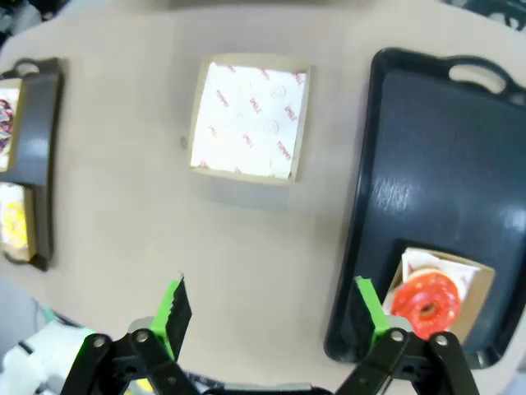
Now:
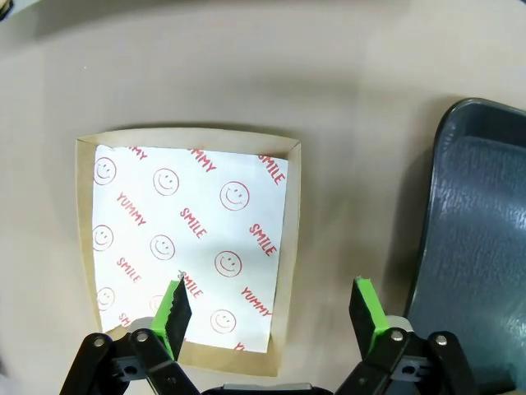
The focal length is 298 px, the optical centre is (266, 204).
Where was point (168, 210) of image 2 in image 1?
[242, 98]
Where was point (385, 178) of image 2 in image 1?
[352, 88]
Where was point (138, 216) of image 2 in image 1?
[225, 102]
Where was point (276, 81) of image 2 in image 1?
[301, 43]
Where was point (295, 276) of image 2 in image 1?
[306, 136]
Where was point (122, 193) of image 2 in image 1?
[218, 90]
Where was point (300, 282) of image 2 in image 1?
[308, 140]
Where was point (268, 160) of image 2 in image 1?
[296, 75]
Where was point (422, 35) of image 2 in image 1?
[374, 24]
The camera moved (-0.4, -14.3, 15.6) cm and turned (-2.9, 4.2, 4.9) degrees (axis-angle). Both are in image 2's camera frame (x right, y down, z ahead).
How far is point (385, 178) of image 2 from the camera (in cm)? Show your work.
In image 1: (352, 88)
Lens distortion: too large to triangulate
Depth by eye ≈ 16.1 cm
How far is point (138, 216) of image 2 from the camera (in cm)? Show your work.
In image 1: (225, 102)
Lens distortion: too large to triangulate
Depth by eye ≈ 17.9 cm
